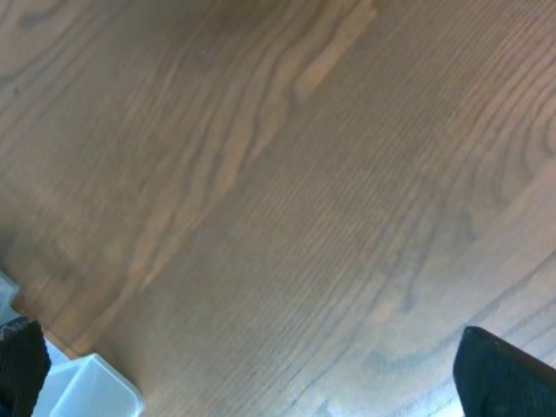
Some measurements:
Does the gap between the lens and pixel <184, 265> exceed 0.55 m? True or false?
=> false
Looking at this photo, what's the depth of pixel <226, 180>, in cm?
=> roughly 38.0 cm
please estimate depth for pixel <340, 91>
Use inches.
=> roughly 14.5 in
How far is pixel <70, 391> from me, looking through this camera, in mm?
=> roughly 396 mm
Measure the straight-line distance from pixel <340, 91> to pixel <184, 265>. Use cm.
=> roughly 20.5 cm
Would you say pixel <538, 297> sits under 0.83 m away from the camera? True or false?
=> true
